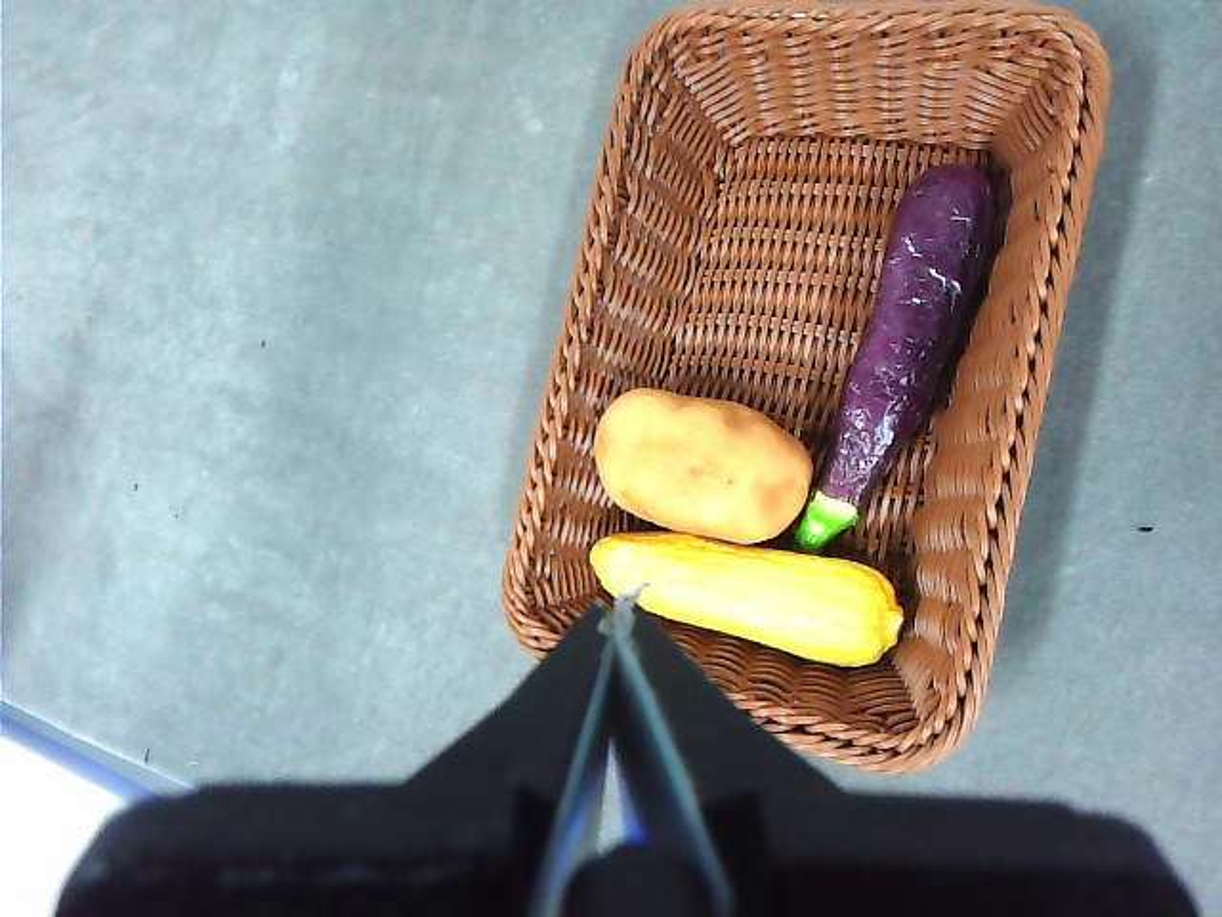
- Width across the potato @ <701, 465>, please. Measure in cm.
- 5.6 cm
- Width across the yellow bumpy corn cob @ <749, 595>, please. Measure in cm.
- 3.7 cm
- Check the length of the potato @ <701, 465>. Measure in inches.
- 3.5 in
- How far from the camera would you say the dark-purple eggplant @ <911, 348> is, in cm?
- 34.0 cm
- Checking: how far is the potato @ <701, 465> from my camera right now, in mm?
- 338 mm
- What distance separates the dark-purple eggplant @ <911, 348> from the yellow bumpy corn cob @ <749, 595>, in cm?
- 11.7 cm
